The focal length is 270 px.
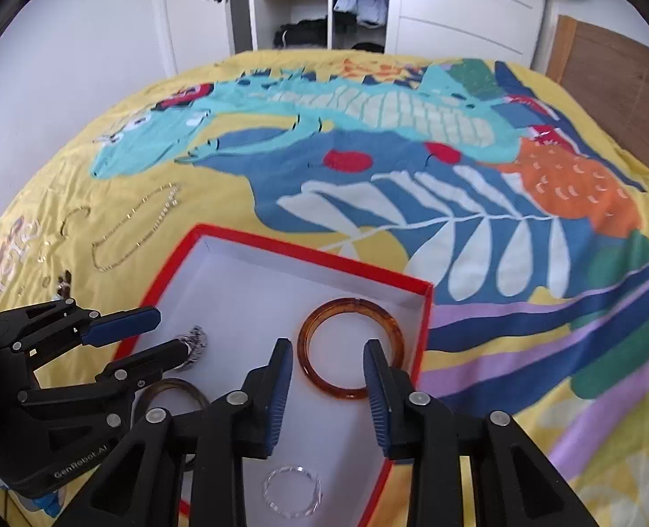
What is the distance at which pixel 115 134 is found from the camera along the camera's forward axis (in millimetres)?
488

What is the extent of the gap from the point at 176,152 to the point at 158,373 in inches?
15.24

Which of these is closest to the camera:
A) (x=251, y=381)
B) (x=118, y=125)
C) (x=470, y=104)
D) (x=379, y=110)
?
(x=251, y=381)

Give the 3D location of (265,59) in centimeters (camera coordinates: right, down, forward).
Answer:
(-20.7, -71.4, 73.8)

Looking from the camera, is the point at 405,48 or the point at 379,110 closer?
the point at 379,110

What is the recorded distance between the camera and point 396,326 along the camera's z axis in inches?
7.35

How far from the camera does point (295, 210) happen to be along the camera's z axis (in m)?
0.27

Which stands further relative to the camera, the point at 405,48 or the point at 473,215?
the point at 405,48

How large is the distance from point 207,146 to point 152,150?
5.32 inches

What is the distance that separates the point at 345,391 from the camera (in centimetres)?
16.7

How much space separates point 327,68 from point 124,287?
753mm

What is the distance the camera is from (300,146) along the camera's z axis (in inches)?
13.74

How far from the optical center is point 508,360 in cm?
16.2

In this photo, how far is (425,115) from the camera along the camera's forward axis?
0.42m

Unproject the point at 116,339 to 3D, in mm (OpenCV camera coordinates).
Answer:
(-132, 45, 130)

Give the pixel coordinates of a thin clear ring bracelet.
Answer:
(293, 491)

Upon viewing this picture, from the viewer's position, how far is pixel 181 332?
7.91 inches

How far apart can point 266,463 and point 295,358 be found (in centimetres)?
8.0
